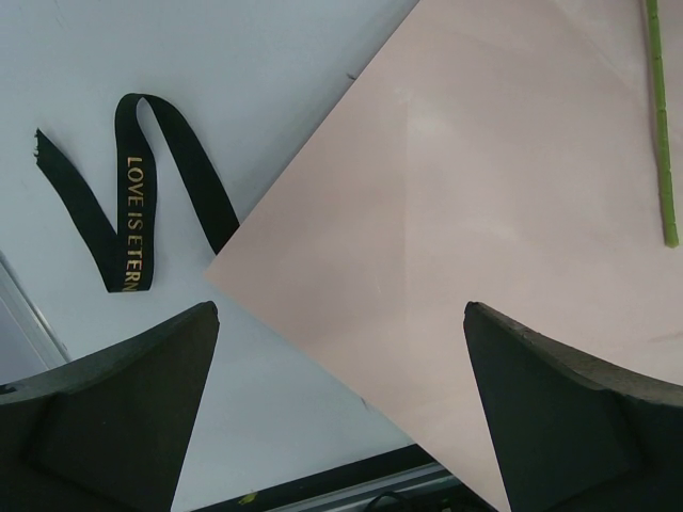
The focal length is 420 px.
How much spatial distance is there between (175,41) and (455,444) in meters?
0.34

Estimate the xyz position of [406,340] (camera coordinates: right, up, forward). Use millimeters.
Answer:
(43, -56, 301)

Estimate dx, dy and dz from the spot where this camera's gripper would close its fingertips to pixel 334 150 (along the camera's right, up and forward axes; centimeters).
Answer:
(-0.6, 8.9, 12.0)

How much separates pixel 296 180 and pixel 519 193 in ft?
0.48

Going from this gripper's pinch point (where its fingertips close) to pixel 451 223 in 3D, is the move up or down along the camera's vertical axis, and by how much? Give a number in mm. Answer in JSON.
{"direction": "up", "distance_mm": 43}

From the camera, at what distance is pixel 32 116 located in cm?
28.0

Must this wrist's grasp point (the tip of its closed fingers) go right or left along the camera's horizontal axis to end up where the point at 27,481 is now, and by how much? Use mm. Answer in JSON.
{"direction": "left", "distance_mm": 47}

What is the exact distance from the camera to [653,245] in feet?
0.90

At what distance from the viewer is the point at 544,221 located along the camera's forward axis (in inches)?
10.80

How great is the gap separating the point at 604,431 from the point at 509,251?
0.23 metres

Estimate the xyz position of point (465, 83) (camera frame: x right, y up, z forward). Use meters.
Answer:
(0.073, 0.109, 0.254)

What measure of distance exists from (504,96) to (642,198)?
113 mm

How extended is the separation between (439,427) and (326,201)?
0.19m

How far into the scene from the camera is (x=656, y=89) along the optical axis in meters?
0.25

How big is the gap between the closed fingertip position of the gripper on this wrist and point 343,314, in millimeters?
150

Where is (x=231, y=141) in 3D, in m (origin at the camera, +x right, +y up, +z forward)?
(-0.076, 0.080, 0.277)

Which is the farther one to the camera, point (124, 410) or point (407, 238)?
point (407, 238)

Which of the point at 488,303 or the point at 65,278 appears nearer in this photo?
the point at 488,303

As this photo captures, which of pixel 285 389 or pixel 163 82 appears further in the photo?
pixel 285 389

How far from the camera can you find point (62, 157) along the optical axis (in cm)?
28.6

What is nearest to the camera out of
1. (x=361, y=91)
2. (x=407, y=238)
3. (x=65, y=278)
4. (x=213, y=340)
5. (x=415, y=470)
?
(x=213, y=340)

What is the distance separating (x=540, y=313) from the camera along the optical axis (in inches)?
11.45

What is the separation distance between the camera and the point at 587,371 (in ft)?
0.27

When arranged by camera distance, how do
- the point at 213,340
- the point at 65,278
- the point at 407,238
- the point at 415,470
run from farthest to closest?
the point at 415,470 → the point at 65,278 → the point at 407,238 → the point at 213,340

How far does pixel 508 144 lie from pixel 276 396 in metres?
0.25

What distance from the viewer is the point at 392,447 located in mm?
333

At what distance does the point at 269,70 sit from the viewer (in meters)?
0.26
